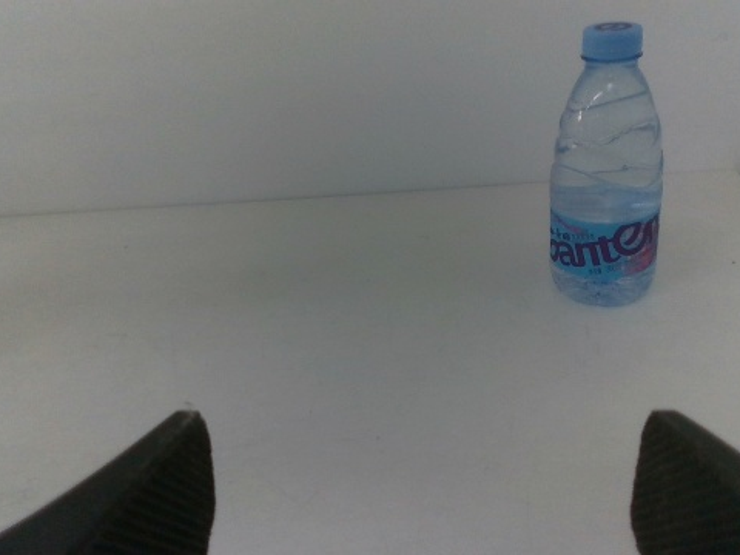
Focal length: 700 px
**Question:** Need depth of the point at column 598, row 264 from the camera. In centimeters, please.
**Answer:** It's roughly 41.9 cm from the lens.

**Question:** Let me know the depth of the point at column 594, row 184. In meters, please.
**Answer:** It's roughly 0.401 m from the lens.

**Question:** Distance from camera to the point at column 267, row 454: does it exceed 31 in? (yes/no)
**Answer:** No.

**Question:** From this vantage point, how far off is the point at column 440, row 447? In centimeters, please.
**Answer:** The point at column 440, row 447 sits about 35.3 cm away.

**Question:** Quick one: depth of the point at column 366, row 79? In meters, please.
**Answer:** The depth is 0.591 m.

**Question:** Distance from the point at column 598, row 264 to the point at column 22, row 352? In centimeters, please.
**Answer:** Approximately 37.4 cm.

